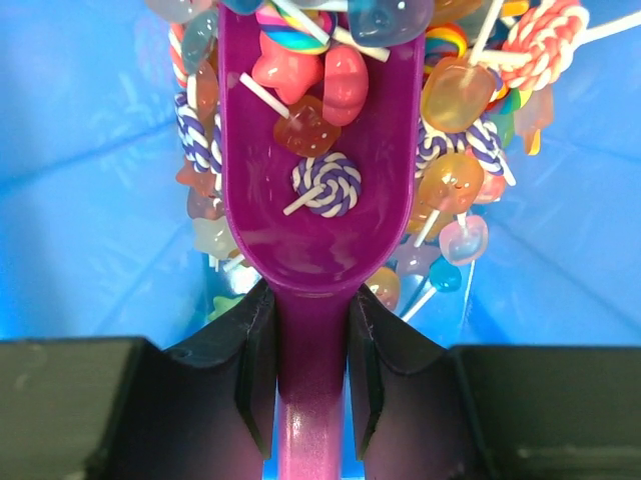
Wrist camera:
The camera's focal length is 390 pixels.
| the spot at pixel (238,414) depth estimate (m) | 0.07 |
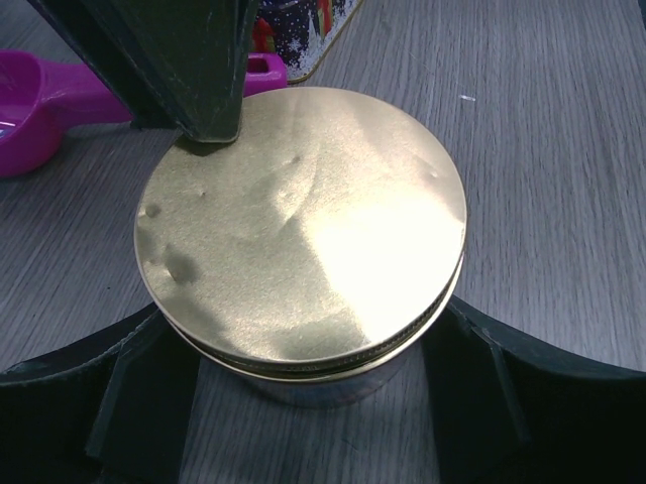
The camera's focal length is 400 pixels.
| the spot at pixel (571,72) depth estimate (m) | 0.21 |
